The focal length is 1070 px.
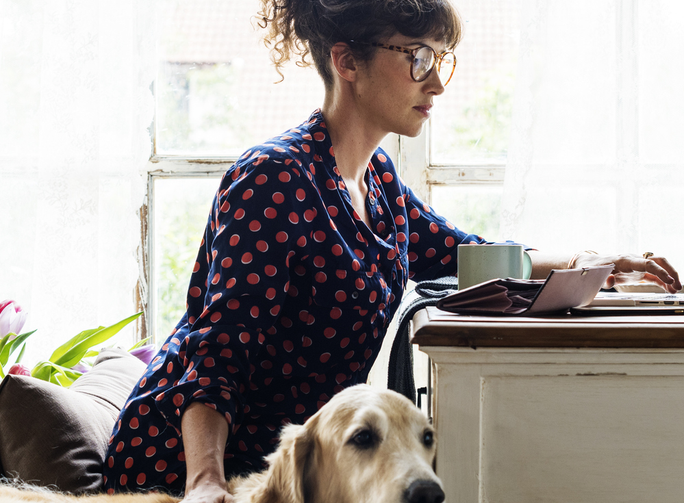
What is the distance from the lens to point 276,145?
1966mm

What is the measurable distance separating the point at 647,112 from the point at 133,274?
1.56 metres

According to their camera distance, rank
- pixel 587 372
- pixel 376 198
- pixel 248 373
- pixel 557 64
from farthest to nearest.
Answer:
1. pixel 557 64
2. pixel 376 198
3. pixel 248 373
4. pixel 587 372

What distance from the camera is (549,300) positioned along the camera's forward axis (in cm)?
168

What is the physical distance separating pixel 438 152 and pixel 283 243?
4.79 ft

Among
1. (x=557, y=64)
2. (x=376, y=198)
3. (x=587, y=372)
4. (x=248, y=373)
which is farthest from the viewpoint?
(x=557, y=64)

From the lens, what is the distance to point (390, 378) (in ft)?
6.66

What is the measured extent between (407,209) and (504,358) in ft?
3.10

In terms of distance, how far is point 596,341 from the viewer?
1552mm

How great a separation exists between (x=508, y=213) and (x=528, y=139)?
0.21m

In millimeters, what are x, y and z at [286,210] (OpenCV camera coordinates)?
(-97, -72, 1887)

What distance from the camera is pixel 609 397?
1.57 m

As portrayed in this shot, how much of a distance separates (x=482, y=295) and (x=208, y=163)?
5.62ft

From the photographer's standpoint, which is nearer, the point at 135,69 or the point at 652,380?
the point at 652,380

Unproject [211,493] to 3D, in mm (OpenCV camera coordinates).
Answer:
(-207, 385, 1703)

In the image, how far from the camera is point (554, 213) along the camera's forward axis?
3055mm

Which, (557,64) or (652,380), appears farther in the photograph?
(557,64)

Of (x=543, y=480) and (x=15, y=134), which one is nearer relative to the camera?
(x=543, y=480)

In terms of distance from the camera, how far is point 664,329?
61.3 inches

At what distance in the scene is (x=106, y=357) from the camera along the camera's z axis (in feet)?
8.90

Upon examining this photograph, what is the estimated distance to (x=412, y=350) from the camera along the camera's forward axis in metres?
2.06

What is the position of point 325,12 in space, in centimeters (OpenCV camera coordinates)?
(-3, -46, 210)

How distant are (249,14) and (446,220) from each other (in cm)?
108
